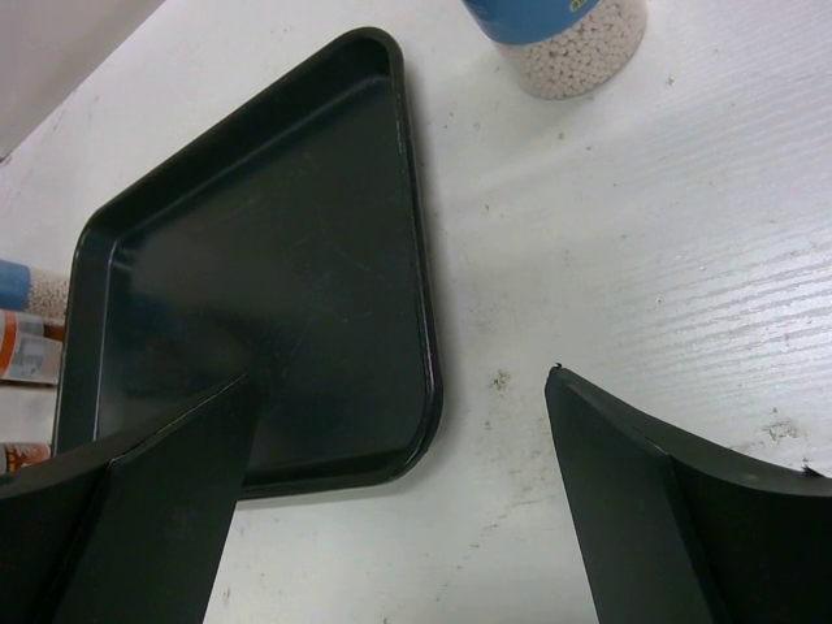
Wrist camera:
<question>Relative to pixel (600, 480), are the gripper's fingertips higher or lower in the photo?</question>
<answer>higher</answer>
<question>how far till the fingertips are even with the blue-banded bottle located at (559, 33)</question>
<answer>approx. 117 millimeters</answer>
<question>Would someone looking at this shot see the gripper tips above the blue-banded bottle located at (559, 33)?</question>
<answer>no</answer>
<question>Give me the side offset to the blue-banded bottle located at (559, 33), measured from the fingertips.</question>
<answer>58 millimeters right</answer>
